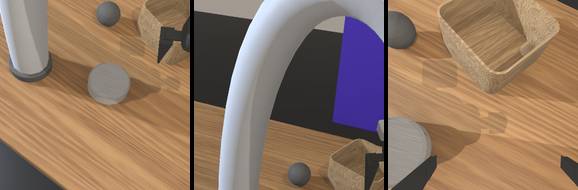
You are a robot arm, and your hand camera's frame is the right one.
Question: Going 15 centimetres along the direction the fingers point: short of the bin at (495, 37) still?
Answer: Yes

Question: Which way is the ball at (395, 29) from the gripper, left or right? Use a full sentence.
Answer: For alignment with the ball at (395, 29), the direction of travel is left.

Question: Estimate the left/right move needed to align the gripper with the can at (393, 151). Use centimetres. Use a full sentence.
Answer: Relative to the jaws, the side-to-side position of the can at (393, 151) is 12.3 centimetres to the left.

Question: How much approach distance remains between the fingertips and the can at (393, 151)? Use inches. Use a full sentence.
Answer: The axial distance from the jaws to the can at (393, 151) is 3.2 inches.

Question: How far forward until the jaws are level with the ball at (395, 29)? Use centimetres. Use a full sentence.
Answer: The approach depth from the fingertips to the ball at (395, 29) is about 12.9 centimetres.

